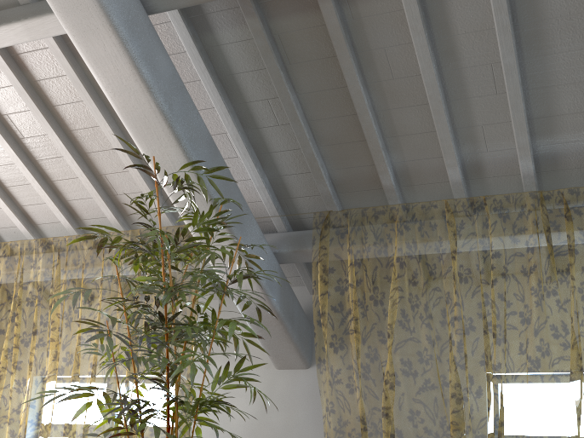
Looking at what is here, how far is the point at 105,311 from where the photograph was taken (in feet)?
45.7

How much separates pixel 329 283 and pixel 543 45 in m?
8.37

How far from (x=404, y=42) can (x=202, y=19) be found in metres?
1.13

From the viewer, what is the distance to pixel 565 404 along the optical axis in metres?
9.68

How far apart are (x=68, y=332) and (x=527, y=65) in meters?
11.8

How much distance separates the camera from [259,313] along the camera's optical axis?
160 inches

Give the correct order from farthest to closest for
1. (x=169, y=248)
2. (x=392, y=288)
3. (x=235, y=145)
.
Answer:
(x=392, y=288) > (x=235, y=145) > (x=169, y=248)

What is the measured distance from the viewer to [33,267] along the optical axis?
13168 millimetres

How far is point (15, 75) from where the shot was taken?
4819mm

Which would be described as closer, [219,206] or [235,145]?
[219,206]

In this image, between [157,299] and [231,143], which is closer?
[157,299]

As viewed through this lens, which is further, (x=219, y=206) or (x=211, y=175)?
(x=219, y=206)

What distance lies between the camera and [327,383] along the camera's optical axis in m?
9.92

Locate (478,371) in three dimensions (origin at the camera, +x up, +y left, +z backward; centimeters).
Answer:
(-212, -259, -1037)

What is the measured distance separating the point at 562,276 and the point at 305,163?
21.6 feet

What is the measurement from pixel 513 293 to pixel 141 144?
7.55 metres

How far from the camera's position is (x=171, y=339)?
365 cm

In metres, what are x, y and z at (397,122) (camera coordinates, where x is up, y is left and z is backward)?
(0.57, -0.63, -4.51)

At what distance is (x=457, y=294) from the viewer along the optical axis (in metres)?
10.8

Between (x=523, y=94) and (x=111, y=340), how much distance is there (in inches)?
100

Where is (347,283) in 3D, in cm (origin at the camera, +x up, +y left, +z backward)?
(-99, -86, -1155)

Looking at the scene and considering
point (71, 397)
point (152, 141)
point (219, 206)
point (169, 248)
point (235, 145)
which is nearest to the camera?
point (71, 397)

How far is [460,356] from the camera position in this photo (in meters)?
10.4
